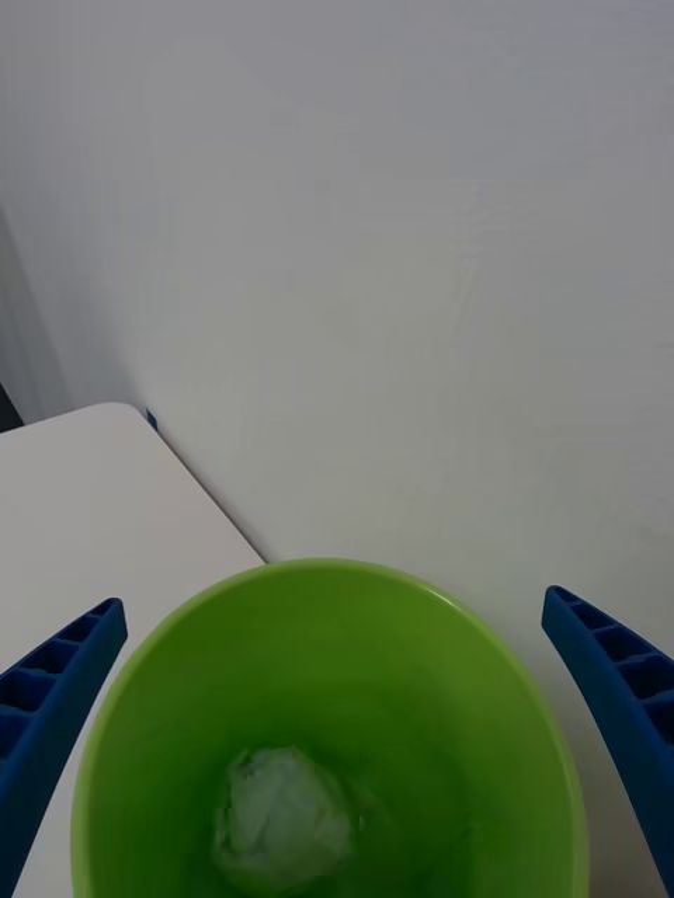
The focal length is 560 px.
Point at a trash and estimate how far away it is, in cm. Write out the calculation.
Position in the image: (285, 820)
Opposite edges: (218, 806), (355, 840)
Size in the image = sqrt((355 - 218)^2 + (840 - 806)^2) = 141 px
Physical size: about 8.5 cm
Distance from the camera = focal length * physical size / size in the image = 560 * 8.5 / 141 = 33.8 cm
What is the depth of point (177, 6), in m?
0.34
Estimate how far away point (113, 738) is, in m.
0.19
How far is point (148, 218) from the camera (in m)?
0.48
